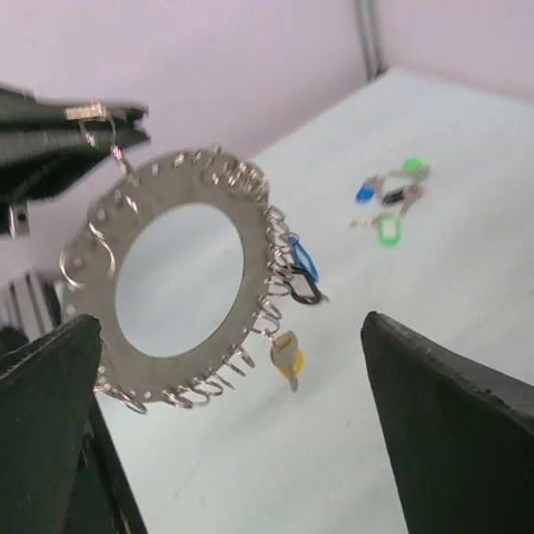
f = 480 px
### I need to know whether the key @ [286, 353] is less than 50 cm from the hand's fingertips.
Yes.

